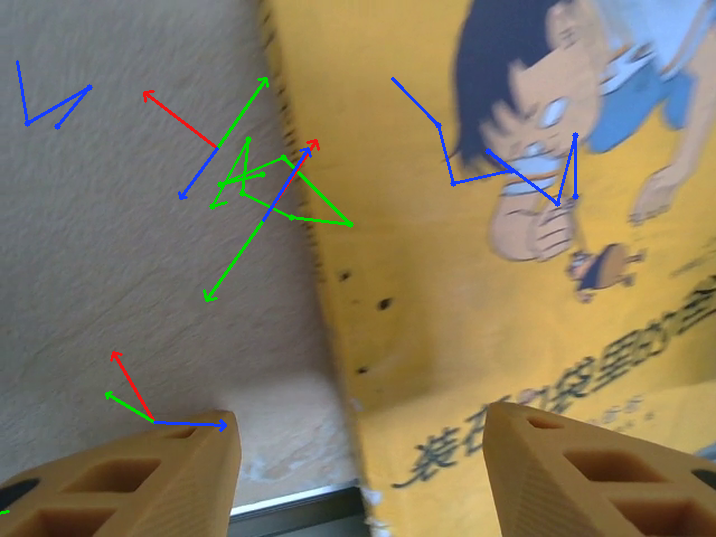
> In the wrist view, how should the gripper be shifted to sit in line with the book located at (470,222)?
Right 0.9 in and up 1.6 in.
